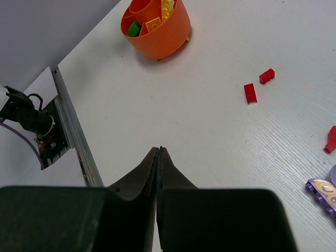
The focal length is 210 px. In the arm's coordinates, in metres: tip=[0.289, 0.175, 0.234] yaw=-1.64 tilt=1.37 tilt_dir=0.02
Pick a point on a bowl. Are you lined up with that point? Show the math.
Bowl: at (157, 31)
Going straight down, the gripper lands at: (224, 195)
Error right in the picture ≈ -0.077 m
Error up in the picture ≈ 0.311 m
Picture right, in the arm's axes = (cos(yaw), sin(yaw)) = (cos(-1.64), sin(-1.64)) = (-0.069, -0.998)
Picture up, in the arm's axes = (-sin(yaw), cos(yaw)) = (0.998, -0.069)
Move = error right × picture right + error up × picture up = -0.077 × (-0.069, -0.998) + 0.311 × (0.998, -0.069) = (0.316, 0.055) m
Goal = tip + move = (0.289, 0.175) + (0.316, 0.055) = (0.605, 0.230) m
Length of the move = √(0.316² + 0.055²) = 0.321 m
Lined up (within 0.02 m)? 0.321 ≥ 0.02, so no
